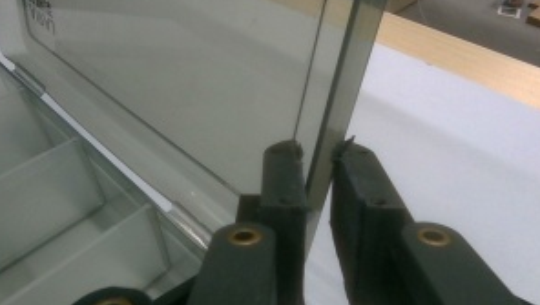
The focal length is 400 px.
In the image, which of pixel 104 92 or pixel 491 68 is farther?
pixel 491 68

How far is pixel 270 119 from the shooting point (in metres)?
0.10

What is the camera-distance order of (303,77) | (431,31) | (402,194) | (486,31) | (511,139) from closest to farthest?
(303,77) → (402,194) → (511,139) → (431,31) → (486,31)

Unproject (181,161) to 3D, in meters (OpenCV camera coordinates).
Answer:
(-0.032, 0.003, 0.143)

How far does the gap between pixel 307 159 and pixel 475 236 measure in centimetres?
12.3

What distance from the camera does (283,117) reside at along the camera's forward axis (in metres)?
0.10

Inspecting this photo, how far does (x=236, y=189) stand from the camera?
0.401 feet

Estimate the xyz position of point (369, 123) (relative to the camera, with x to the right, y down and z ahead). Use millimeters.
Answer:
(59, -17, 233)

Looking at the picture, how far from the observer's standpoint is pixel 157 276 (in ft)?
0.49

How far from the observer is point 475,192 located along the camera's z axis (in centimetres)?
19.4

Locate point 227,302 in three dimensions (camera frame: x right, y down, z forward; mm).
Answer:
(-6, 20, 54)

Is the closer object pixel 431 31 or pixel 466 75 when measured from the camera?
pixel 466 75

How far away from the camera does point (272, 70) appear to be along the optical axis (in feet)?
0.32

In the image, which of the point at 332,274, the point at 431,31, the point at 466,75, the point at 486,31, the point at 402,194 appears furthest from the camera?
the point at 486,31

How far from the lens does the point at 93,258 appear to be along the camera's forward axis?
0.12 m

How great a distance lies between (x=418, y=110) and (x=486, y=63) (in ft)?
0.43

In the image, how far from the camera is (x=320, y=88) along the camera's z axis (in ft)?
0.29

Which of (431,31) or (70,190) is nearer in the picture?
(70,190)

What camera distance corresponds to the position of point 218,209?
0.437 ft

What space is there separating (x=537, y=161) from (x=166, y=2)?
203 mm

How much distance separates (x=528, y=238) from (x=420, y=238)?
142 millimetres

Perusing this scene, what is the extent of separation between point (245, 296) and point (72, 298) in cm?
8.9

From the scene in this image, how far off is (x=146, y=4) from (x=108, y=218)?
3.80 inches
